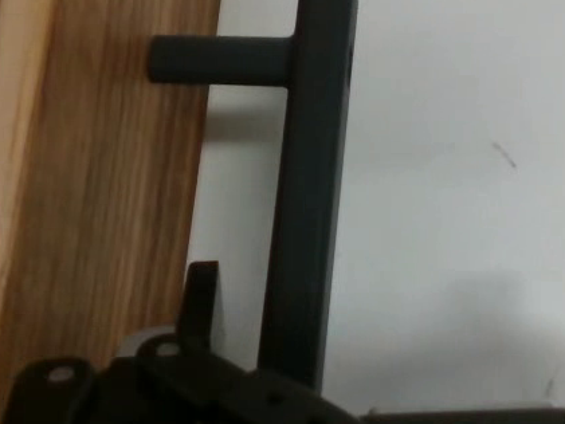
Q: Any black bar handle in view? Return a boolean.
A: True
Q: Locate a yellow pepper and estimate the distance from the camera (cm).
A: I can't see the yellow pepper here.
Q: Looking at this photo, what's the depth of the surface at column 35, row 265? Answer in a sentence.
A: Looking through the camera, the surface at column 35, row 265 is about 14.4 centimetres away.
